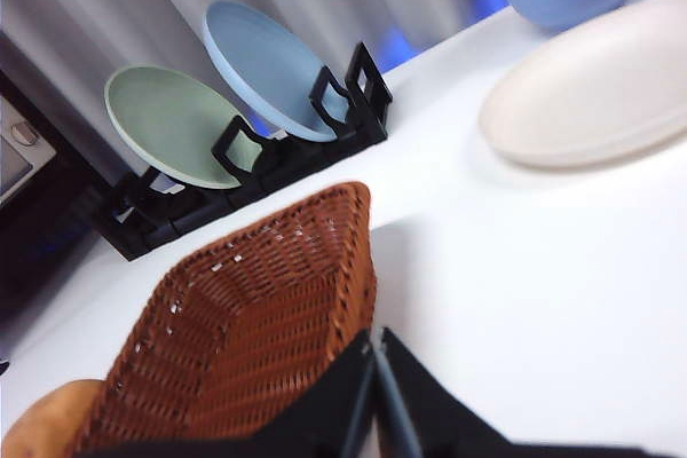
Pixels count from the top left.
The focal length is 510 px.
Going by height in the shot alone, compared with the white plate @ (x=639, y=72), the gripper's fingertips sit lower.
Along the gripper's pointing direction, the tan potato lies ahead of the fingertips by 17.3 cm.
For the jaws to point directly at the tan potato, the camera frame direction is down.
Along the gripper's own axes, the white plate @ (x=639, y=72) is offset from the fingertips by 20.5 cm right, 4.9 cm up and 31.9 cm forward.
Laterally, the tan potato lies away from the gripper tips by 23.1 cm left.
